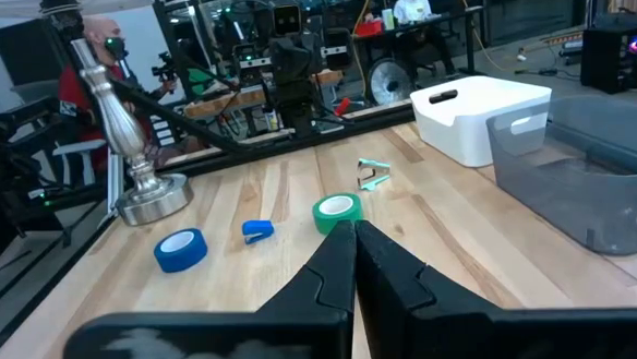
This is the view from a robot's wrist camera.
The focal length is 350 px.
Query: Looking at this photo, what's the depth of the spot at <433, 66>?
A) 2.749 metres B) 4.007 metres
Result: B) 4.007 metres
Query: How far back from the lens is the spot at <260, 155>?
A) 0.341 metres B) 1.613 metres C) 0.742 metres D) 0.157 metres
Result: C) 0.742 metres
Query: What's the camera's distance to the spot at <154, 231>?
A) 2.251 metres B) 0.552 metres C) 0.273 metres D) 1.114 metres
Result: B) 0.552 metres
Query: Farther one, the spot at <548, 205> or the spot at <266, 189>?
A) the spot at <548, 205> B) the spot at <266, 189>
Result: B) the spot at <266, 189>
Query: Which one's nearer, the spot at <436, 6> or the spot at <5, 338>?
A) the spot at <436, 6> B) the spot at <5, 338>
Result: B) the spot at <5, 338>
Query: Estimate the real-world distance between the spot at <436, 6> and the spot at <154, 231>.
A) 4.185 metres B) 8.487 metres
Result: A) 4.185 metres
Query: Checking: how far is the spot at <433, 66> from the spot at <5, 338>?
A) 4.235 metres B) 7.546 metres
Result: A) 4.235 metres
